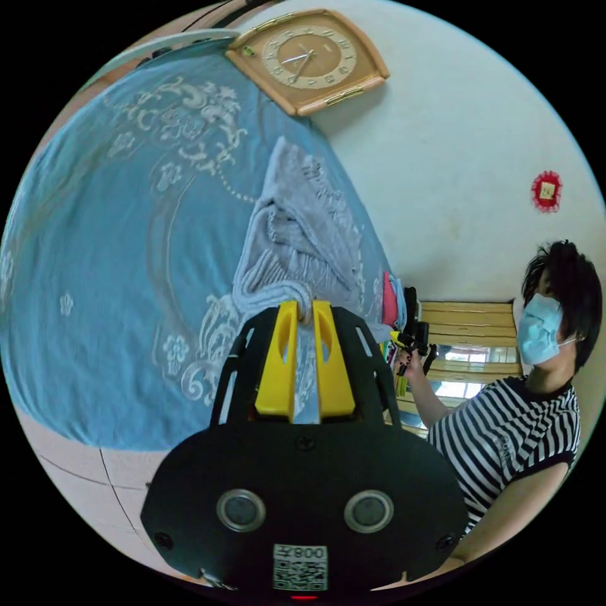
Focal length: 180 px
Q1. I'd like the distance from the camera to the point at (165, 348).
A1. It's about 22.3 centimeters away.

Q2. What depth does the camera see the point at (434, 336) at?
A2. I'd say 184.0 centimeters.

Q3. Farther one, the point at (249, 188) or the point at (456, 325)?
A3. The point at (456, 325), I'd say.

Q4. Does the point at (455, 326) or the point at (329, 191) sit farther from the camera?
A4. the point at (455, 326)

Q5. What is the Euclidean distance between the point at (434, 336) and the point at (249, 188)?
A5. Approximately 236.9 centimeters.

